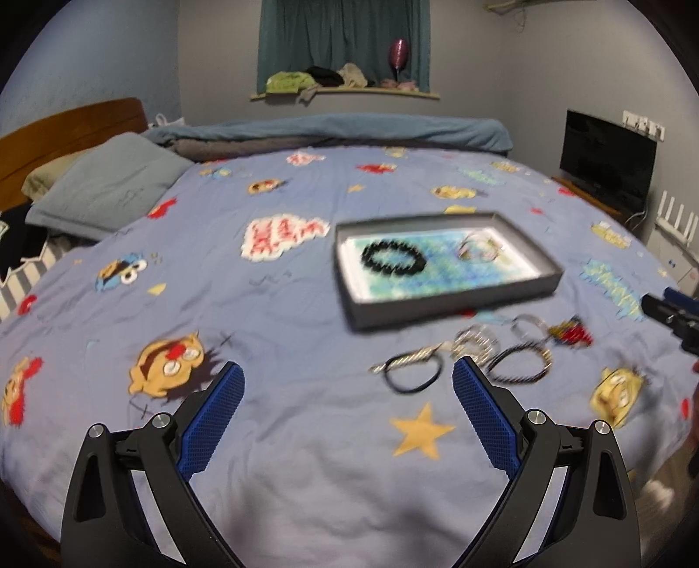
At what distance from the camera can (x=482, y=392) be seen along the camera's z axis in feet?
0.264

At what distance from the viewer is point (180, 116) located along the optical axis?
1.598 meters

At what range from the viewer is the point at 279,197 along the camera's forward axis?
0.588 meters

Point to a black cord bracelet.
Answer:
(413, 372)

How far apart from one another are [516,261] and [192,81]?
2.581 meters

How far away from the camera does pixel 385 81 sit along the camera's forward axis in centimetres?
206.6

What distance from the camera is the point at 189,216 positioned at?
1.695 feet

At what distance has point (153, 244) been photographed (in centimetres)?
42.0

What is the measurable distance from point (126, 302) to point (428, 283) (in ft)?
1.425

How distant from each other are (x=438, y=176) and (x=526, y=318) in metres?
0.579

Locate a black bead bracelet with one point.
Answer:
(393, 258)

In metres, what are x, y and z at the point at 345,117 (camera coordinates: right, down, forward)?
(-0.015, -0.770, 1.040)

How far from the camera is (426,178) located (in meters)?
0.696

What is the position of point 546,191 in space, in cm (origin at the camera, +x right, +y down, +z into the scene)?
(64.9, -32.1, 66.9)

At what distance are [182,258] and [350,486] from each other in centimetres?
40.8

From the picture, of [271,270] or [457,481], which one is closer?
[457,481]

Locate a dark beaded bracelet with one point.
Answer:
(520, 370)

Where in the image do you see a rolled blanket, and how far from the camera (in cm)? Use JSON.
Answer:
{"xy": [340, 131], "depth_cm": 103.7}

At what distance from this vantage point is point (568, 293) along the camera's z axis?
293mm

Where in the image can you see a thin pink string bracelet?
[480, 251]

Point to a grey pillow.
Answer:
(104,192)

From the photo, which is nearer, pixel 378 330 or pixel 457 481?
pixel 457 481

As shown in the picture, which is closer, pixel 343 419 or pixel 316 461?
pixel 316 461
